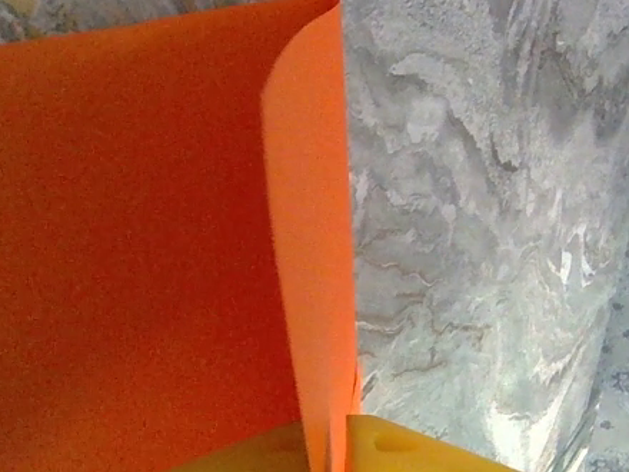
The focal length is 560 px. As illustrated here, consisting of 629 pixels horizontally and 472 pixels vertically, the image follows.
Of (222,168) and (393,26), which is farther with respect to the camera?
(393,26)

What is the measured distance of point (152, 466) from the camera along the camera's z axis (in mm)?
105

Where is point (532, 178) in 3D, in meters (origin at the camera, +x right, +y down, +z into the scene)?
(0.106, -0.028, 0.269)

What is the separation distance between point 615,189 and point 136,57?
1.425 ft

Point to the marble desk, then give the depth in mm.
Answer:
(492,179), 229 mm

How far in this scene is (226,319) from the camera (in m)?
0.105

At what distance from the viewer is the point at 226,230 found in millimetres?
101

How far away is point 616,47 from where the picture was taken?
13.39 inches

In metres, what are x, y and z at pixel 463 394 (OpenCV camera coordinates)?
(0.071, 0.075, 0.264)

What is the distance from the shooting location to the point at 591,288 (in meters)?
0.447

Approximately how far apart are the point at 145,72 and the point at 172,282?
0.035 meters

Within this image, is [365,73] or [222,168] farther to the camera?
[365,73]

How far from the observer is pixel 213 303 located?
0.337 feet

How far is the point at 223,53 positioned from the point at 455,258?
0.148 metres

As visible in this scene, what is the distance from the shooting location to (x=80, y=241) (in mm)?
85

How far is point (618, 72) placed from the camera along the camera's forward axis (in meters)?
0.357

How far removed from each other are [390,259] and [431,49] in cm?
6.5

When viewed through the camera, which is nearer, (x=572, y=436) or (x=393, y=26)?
(x=393, y=26)

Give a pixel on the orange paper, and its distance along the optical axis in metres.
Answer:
(106, 249), 0.088 metres
